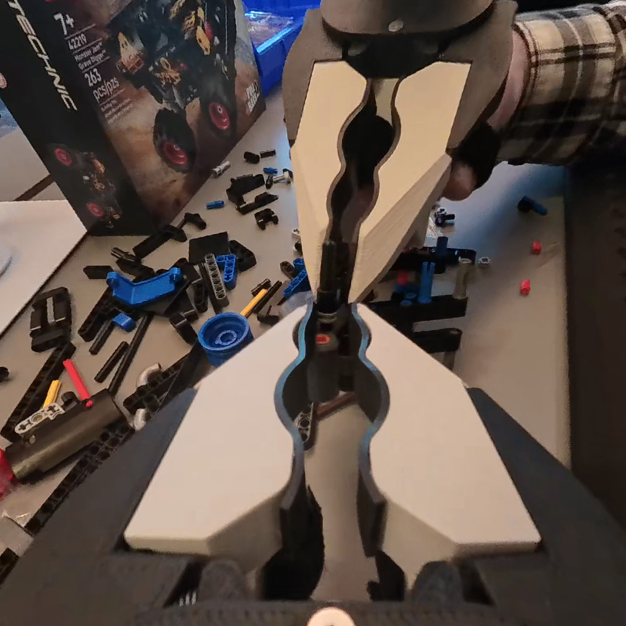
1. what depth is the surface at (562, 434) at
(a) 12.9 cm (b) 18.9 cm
(b) 18.9 cm
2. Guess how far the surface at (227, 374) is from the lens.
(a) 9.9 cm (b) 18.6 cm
(a) 9.9 cm
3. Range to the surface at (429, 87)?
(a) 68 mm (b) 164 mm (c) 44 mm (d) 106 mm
(b) 164 mm
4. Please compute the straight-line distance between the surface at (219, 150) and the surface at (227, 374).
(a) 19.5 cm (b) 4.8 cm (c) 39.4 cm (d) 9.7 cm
(c) 39.4 cm
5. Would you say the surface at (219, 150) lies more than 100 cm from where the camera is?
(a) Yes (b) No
(b) No
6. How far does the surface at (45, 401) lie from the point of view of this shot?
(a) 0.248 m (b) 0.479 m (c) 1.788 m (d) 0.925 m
(a) 0.248 m
